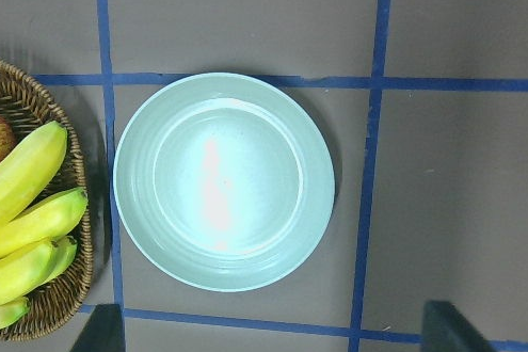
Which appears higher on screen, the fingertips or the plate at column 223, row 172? the plate at column 223, row 172
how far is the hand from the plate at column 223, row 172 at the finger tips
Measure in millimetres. 301mm
